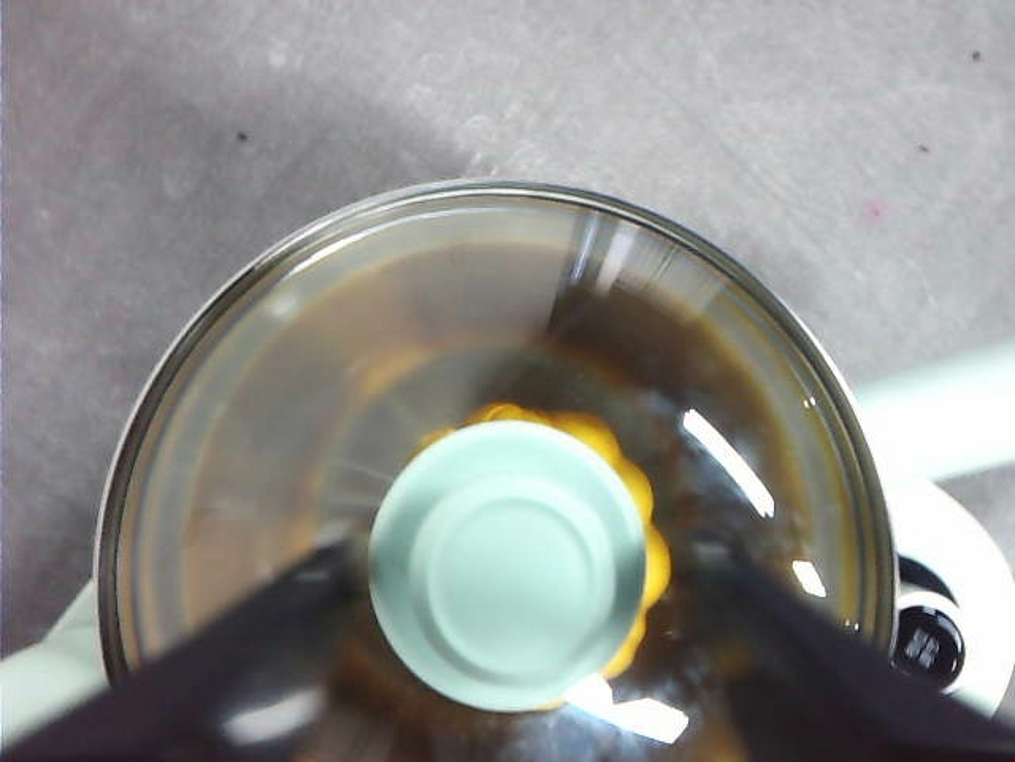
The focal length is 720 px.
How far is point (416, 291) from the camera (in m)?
0.153
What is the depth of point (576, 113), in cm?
31.5
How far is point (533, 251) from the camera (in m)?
0.157
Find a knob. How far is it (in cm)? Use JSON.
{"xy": [508, 562], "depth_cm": 10.2}
